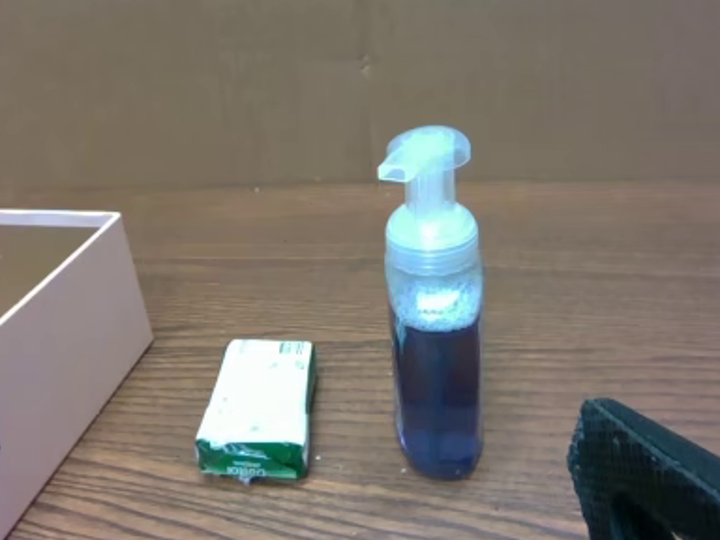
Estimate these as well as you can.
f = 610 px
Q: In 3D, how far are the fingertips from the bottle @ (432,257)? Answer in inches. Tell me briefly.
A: 7 inches.
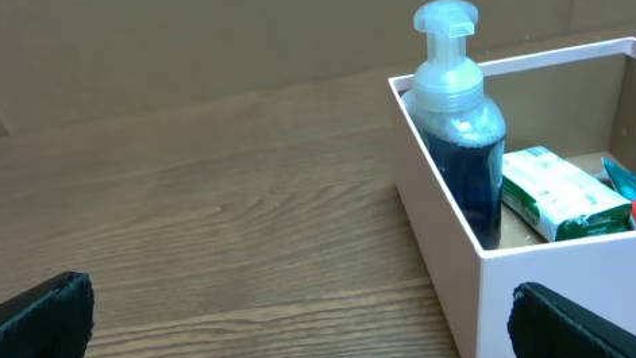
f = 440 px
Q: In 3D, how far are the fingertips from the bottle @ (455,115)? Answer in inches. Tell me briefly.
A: 8 inches.
